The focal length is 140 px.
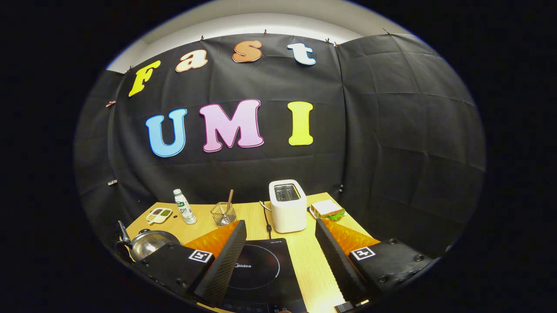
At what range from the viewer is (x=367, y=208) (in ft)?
2.569

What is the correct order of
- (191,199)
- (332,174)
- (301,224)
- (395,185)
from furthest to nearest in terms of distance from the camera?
(332,174), (191,199), (395,185), (301,224)

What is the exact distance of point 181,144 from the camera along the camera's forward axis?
70.4 cm

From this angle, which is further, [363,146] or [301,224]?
[363,146]

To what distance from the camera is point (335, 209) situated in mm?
501

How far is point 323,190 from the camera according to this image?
0.979 m

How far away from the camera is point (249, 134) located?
2.587 feet

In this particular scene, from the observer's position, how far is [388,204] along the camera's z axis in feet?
2.116

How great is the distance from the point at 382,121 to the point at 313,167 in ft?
1.947

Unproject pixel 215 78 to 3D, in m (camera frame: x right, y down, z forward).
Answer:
(-0.398, -0.581, 0.670)

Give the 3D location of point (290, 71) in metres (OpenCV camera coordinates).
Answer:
(0.083, -0.693, 0.777)

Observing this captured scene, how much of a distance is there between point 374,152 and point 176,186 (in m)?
1.334

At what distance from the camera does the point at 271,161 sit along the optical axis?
0.849 meters

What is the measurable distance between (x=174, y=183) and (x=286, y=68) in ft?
3.840

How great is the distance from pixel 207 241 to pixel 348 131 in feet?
3.490

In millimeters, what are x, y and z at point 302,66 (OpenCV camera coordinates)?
(170, -776, 788)

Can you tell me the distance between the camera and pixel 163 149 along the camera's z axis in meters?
0.670

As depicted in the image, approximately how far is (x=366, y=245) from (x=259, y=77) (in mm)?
969

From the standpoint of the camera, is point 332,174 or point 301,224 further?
point 332,174

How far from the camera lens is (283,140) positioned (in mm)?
842

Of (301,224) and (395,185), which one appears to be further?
(395,185)

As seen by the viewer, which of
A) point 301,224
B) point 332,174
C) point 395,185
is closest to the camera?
point 301,224

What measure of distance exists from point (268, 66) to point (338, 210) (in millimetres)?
1022
